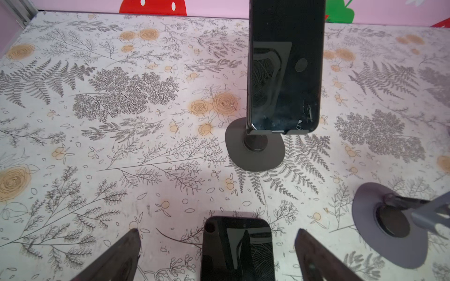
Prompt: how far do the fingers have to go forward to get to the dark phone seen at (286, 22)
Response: 4.3 in

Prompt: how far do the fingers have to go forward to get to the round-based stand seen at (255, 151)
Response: 4.7 in

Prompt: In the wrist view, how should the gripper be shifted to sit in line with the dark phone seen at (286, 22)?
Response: right 2.4 in, up 4.6 in

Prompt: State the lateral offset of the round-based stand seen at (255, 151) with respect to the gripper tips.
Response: right 1.9 in

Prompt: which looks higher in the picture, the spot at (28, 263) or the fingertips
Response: the fingertips

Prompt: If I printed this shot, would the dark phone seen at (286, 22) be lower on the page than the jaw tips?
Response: no

